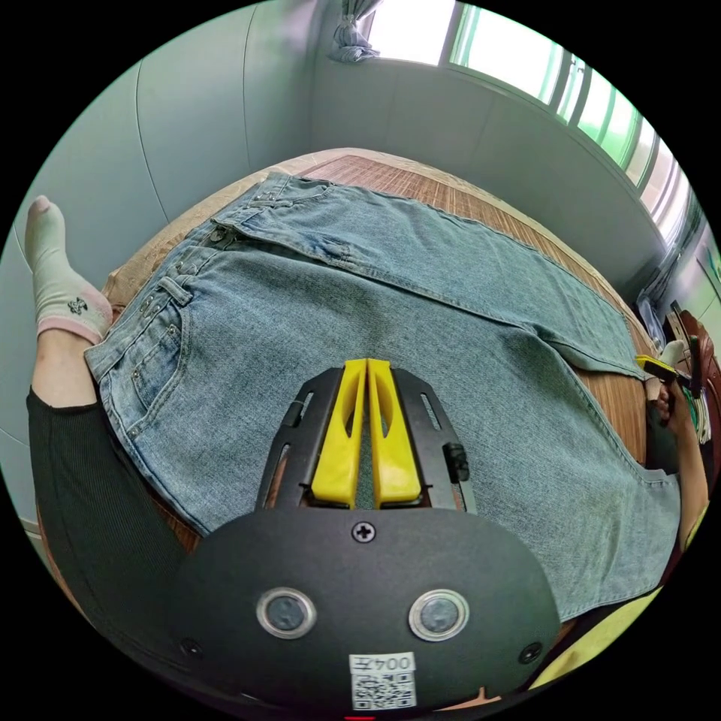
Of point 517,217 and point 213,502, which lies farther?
point 517,217

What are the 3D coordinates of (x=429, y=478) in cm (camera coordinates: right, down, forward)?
(2.3, 3.8, 6.4)

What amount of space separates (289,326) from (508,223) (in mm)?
608

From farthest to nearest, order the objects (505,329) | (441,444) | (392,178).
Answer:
1. (392,178)
2. (505,329)
3. (441,444)

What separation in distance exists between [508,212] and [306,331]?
0.732 m

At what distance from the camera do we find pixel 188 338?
146 millimetres

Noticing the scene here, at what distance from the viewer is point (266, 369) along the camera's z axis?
5.99 inches

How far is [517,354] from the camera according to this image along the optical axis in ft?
0.605

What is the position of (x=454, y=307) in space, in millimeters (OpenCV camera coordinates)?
(93, -59, 197)

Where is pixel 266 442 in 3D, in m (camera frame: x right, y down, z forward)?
(-0.066, 0.053, 0.133)

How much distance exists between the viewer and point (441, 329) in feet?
0.603

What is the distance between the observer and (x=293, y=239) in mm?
195

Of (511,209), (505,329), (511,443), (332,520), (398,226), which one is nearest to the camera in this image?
(332,520)

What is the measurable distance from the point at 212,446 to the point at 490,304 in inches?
11.78

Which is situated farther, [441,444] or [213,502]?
[213,502]

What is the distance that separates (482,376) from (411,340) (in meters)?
0.072

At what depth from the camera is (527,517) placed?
119 millimetres

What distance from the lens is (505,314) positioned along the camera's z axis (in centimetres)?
20.8

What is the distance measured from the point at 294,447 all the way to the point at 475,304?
21.8cm

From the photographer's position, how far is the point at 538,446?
15.1cm

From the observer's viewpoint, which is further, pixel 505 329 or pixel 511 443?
pixel 505 329

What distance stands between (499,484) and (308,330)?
201mm

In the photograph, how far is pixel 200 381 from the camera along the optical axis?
140mm
